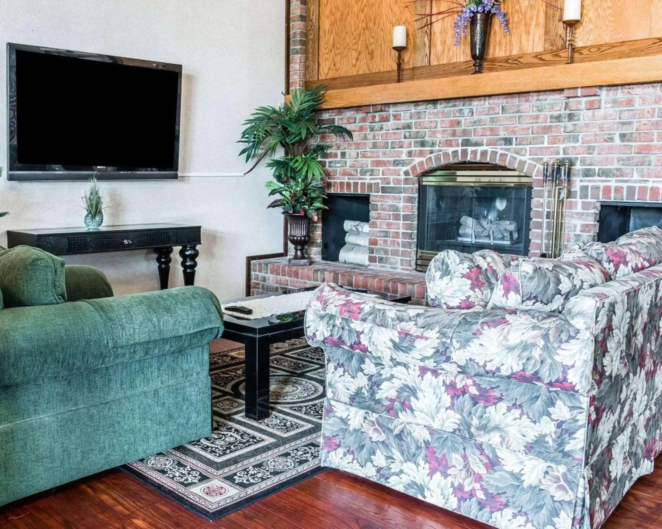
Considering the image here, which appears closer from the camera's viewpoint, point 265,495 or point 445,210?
point 265,495

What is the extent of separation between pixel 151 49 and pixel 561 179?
3006mm

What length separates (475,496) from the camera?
83.4 inches

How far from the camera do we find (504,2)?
449 centimetres

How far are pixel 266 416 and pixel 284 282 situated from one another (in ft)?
8.04

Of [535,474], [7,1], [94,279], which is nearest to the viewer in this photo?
[535,474]

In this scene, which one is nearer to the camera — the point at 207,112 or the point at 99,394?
the point at 99,394

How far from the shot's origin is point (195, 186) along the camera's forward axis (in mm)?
5219

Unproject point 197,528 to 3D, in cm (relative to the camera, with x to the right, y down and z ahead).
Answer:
(-43, 84, 212)

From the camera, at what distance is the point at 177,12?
494cm

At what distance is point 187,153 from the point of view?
5.13 meters

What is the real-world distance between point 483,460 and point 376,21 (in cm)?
402

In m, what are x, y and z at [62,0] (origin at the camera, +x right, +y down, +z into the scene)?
(-1.74, -1.71, 4.30)

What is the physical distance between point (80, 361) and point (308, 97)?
139 inches

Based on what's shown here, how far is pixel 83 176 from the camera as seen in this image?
14.6 ft

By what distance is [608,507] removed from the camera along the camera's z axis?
2121 millimetres

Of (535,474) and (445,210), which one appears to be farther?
(445,210)

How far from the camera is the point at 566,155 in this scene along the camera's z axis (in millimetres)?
4230

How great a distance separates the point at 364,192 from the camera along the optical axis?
17.5 ft

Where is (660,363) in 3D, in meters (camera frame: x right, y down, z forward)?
(1.25, 0.38, 2.53)

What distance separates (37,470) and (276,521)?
0.82 meters

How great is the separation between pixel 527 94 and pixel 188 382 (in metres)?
2.98

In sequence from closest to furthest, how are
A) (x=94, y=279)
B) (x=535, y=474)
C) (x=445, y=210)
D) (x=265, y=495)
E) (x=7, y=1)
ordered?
(x=535, y=474)
(x=265, y=495)
(x=94, y=279)
(x=7, y=1)
(x=445, y=210)
